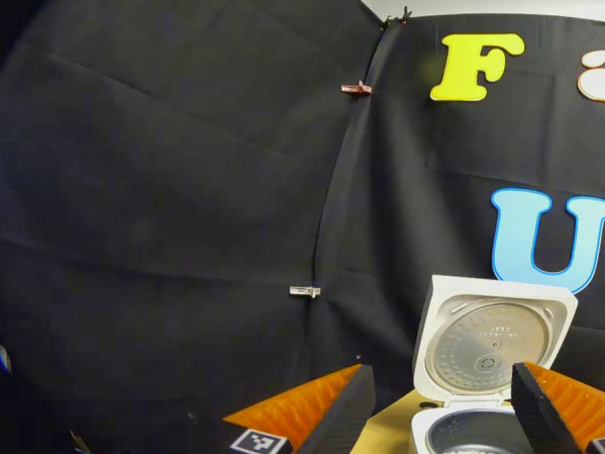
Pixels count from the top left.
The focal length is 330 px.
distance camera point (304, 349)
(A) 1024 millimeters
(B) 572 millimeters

(A)

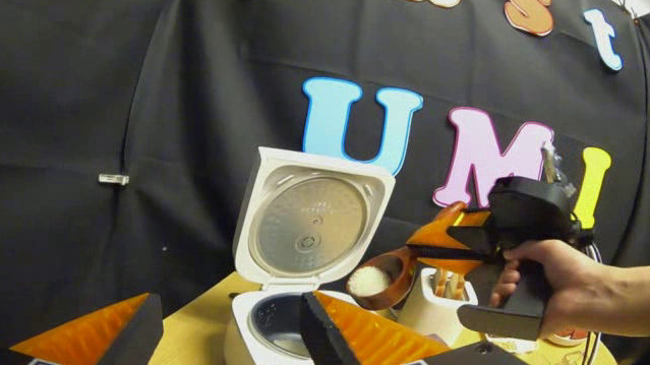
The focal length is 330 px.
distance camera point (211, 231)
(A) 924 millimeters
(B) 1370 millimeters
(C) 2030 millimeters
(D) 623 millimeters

(A)

